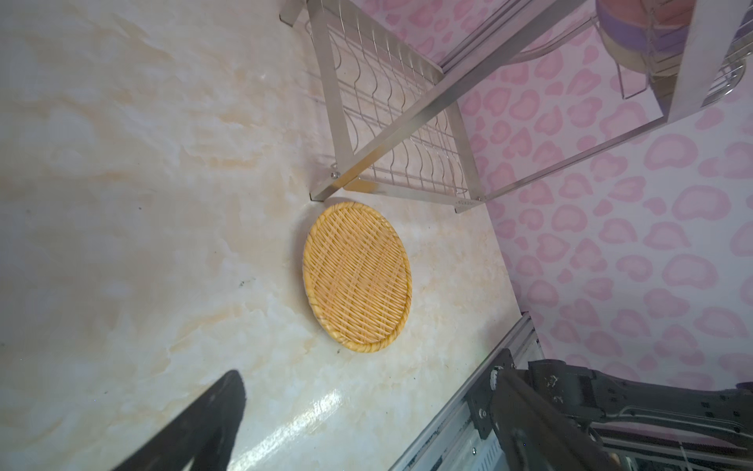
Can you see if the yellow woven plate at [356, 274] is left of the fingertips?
yes

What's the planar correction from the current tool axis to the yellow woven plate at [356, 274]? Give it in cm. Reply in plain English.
To line the gripper up with the yellow woven plate at [356, 274] in its own frame, it should move 1.5 centimetres to the left and 10.8 centimetres down.

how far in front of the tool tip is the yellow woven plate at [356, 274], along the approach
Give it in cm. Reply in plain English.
Only counting the approach direction, the yellow woven plate at [356, 274] is forward of the fingertip plane by 21.9 centimetres.

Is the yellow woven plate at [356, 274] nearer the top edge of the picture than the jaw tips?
Yes.

